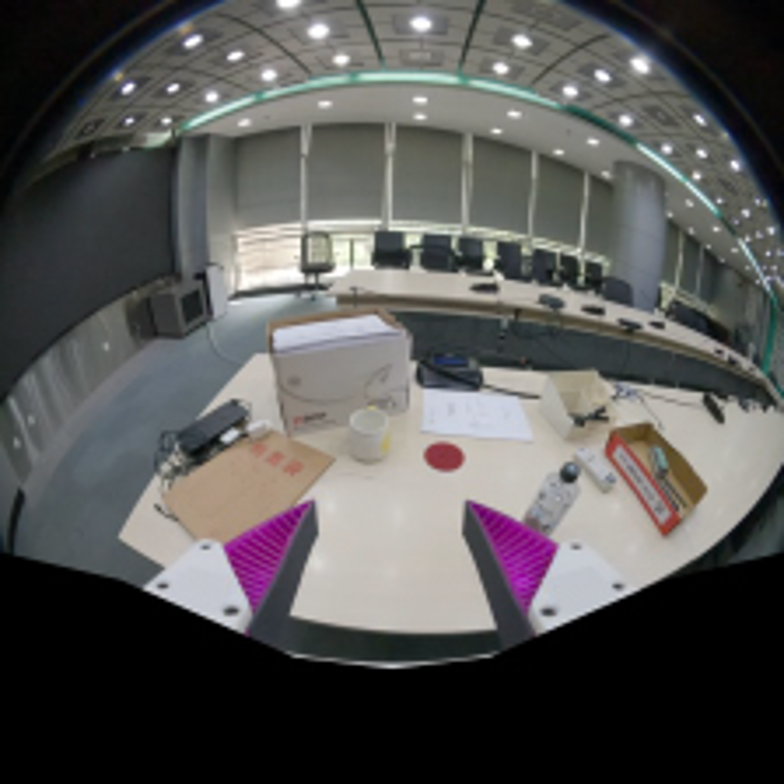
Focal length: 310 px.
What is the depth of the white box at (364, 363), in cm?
70.4
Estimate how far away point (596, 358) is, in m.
2.436
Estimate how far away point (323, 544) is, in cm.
47.1
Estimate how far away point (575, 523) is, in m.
0.496
